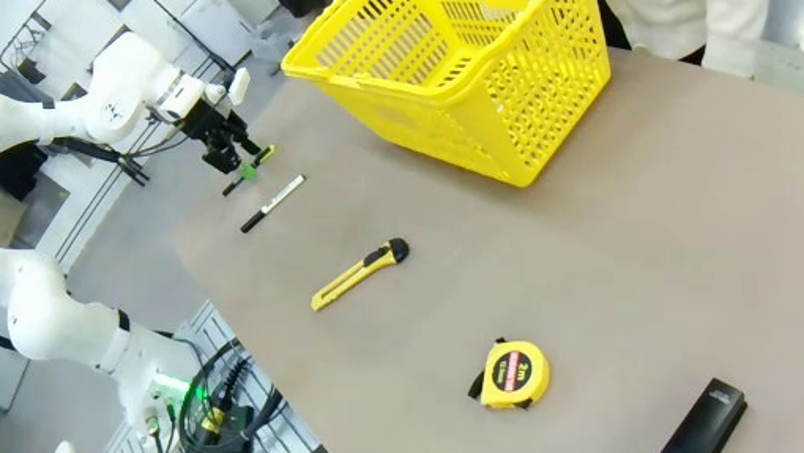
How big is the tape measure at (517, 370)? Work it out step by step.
Real size ≈ 6.4 cm
Opposite edges: (498, 408), (531, 344)
Apparent size = √((531 - 498)² + (408 - 344)²) = 72 px
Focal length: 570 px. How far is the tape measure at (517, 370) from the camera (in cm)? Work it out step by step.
Distance = focal length · real size / apparent size = 570 · 6.4 / 72 = 50.7 cm
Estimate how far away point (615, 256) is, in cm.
52.5
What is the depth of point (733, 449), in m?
0.392
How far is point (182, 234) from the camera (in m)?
1.018
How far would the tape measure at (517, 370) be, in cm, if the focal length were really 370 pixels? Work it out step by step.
Distance = focal length · real size / apparent size = 370 · 6.4 / 72 = 32.9 cm
